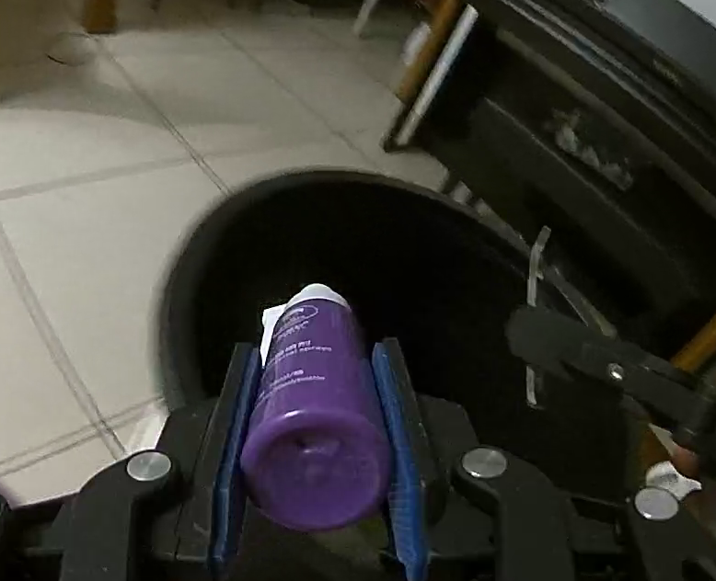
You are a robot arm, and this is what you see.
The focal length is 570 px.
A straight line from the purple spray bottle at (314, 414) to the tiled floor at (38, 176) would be 146 cm long.
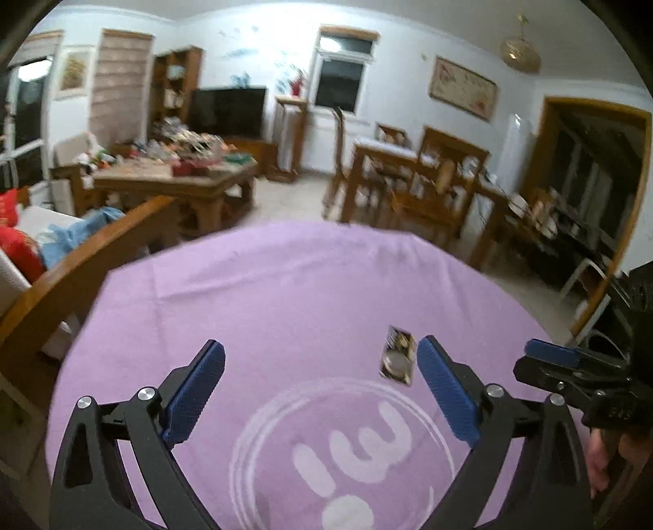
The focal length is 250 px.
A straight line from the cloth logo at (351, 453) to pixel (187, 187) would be 175 cm long.
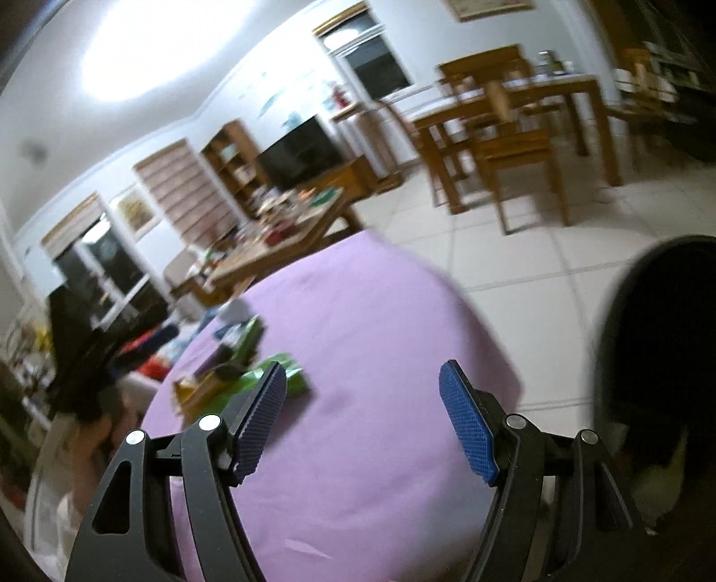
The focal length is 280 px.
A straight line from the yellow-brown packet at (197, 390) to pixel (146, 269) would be 409 cm long.
